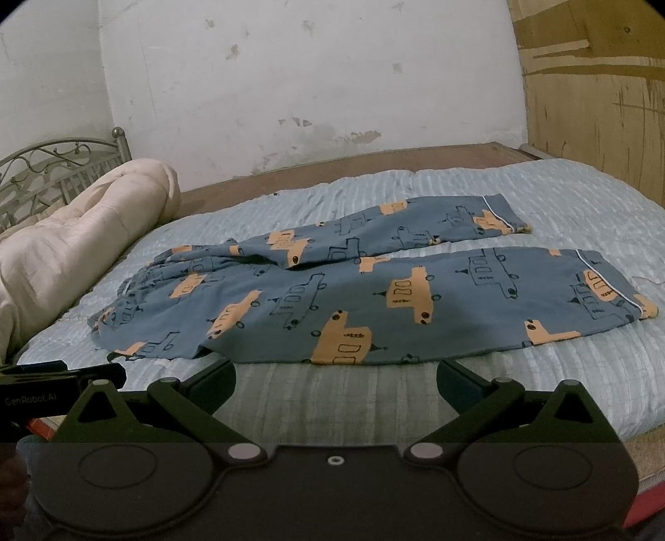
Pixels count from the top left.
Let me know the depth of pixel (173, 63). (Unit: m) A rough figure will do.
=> 1.23 m
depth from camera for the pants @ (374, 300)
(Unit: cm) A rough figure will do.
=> 28 cm
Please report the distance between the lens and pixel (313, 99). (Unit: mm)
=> 1305 mm
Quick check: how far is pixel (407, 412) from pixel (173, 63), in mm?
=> 1940 mm
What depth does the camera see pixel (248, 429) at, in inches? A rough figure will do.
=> 7 in
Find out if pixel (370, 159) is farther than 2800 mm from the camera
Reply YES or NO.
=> NO
